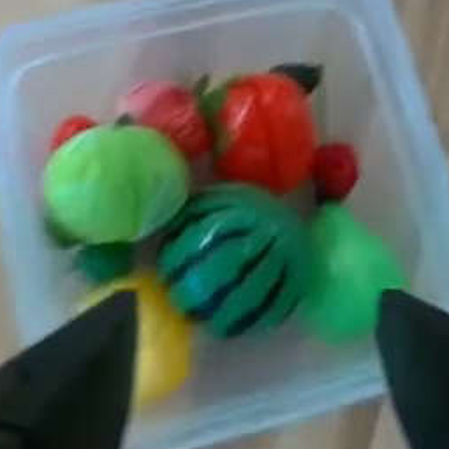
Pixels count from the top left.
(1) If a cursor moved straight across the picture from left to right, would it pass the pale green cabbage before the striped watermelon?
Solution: yes
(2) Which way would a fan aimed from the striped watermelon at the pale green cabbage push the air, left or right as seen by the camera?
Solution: left
